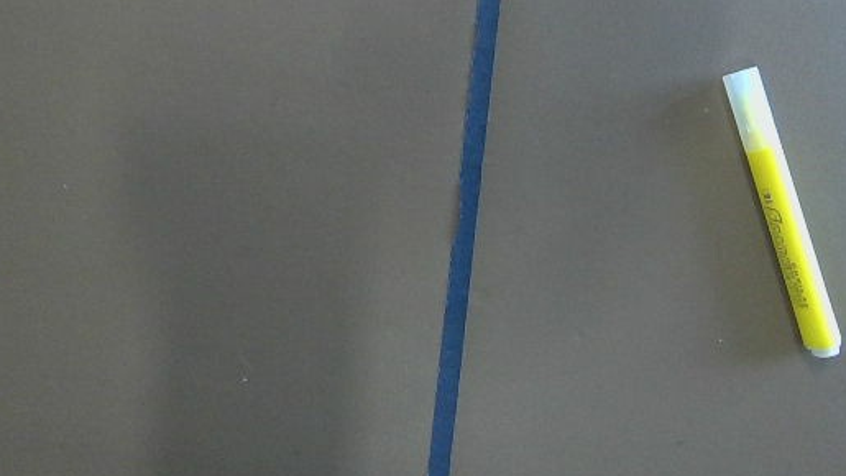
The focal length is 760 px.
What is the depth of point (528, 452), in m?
0.345
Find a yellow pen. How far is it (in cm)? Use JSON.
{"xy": [790, 237], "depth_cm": 33.2}
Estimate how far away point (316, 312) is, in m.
0.345
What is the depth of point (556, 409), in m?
0.345
